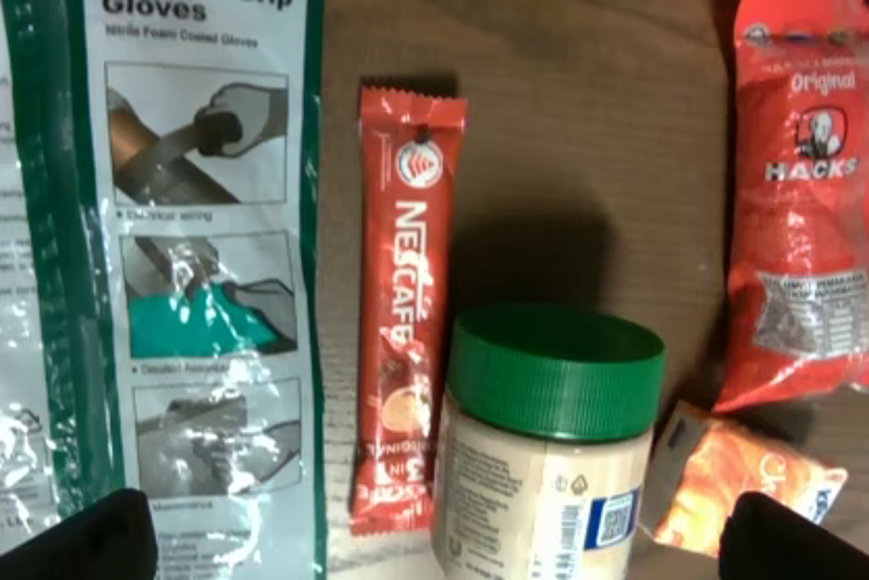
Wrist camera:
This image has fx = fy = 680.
range to the green-lidded jar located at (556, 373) from gripper tips = 94 mm.
gripper lateral delta to the red packet located at (412, 125) = Left: 6 mm.
gripper advance needed to reach the red packet located at (412, 125) = 140 mm.
EE-frame vertical error the red packet located at (412, 125) = Up: 25 mm.
